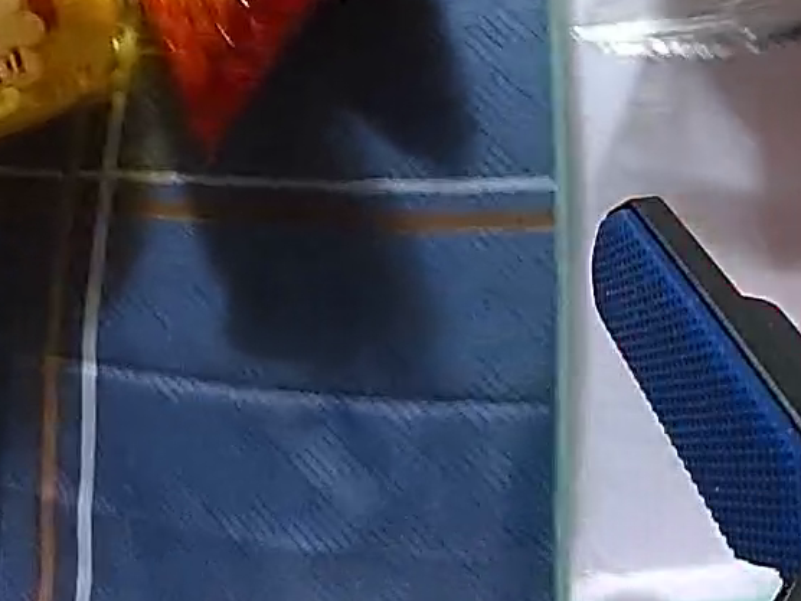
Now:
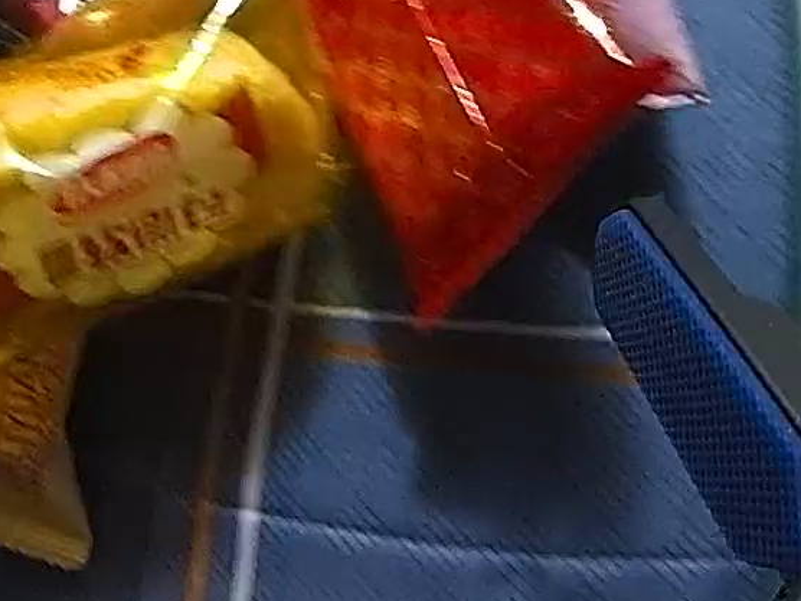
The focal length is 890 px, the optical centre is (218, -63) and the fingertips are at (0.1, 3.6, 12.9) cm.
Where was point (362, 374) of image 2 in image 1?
[175, 229]
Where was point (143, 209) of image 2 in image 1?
out of view
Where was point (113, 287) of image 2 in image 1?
out of view
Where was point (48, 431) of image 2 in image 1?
out of view
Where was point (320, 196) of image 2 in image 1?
[119, 64]
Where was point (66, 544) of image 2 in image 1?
out of view
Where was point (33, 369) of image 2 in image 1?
out of view
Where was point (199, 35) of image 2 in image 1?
out of view
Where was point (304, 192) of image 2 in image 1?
[100, 57]
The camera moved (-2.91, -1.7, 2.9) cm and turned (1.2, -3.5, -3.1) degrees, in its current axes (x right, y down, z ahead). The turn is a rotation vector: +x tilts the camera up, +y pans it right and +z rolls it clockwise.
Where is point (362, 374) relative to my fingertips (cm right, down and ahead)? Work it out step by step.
In image 1: (175, 229)
Lens distortion: too large to triangulate
Depth ≈ 15.6 cm
Right of the camera ≈ 2.8 cm
Down from the camera ≈ 8.5 cm
Offset = (right, down, depth) − fingertips = (2.8, 8.5, 15.6) − (0.1, 3.6, 12.9) = (2.7, 4.9, 2.7) cm
Between the fingers? no
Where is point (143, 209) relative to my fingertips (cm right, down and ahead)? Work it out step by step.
In image 1: out of view, so can't triangulate
Depth ≈ 13.1 cm
Right of the camera ≈ -1.1 cm
Down from the camera ≈ 4.2 cm
Offset = (right, down, depth) − fingertips = (-1.1, 4.2, 13.1) − (0.1, 3.6, 12.9) = (-1.2, 0.6, 0.2) cm
Between the fingers? yes
